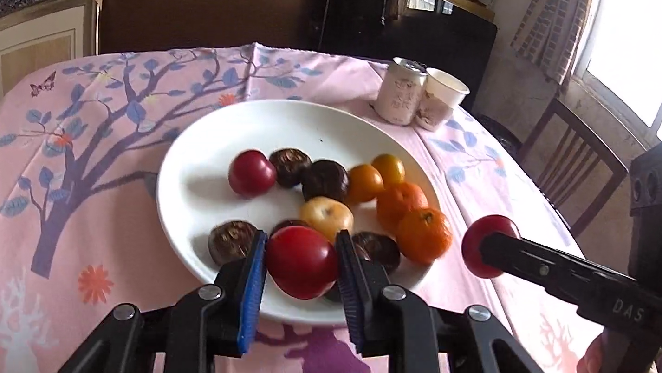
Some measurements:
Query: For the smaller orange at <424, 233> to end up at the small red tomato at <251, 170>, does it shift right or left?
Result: Left.
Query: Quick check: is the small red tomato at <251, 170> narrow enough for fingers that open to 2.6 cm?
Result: No.
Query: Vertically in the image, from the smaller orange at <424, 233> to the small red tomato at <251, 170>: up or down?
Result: Up.
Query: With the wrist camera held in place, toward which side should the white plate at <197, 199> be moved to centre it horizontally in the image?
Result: Right.
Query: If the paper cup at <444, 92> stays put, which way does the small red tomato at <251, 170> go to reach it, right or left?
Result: Right.
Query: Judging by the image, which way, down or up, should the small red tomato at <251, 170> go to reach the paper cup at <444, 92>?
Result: Up.
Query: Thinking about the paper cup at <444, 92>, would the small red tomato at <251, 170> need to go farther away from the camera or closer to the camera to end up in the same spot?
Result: Farther.
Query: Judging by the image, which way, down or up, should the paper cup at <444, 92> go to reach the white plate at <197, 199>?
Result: Down.
